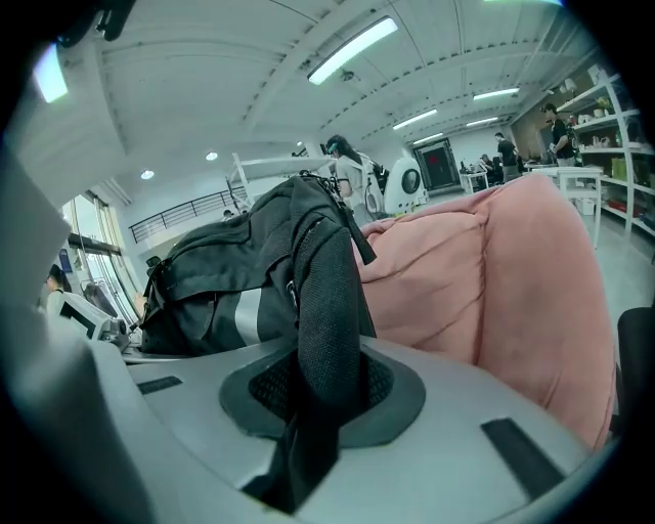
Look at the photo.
A string stretched from the spot at pixel <343, 127> to the spot at pixel <282, 125> would measure 1.6 metres.
Out of the spot at pixel <345, 177> and the spot at pixel <282, 169>, the one further from the camera is the spot at pixel <282, 169>.
The spot at pixel <234, 176> and the spot at pixel <282, 169> sit about 0.8 metres from each other.
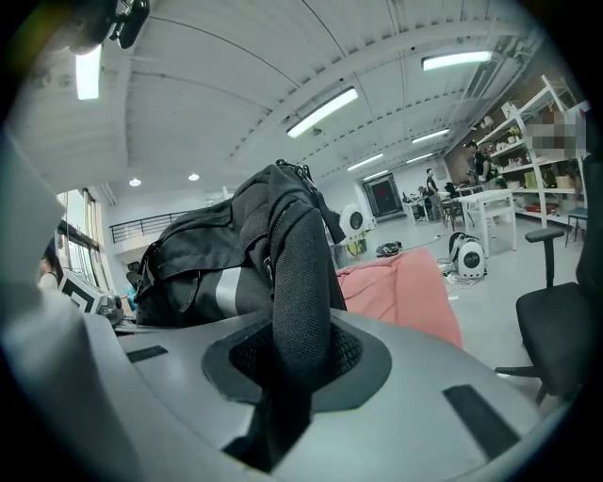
A string stretched from the spot at pixel <406, 122> to the spot at pixel <203, 149> would measure 4.4 metres.
Out of the spot at pixel <295, 161> and the spot at pixel <335, 133>, the one further from the camera is the spot at pixel <295, 161>.
The spot at pixel <335, 133> and the spot at pixel <291, 131> sit about 1.4 metres from each other.
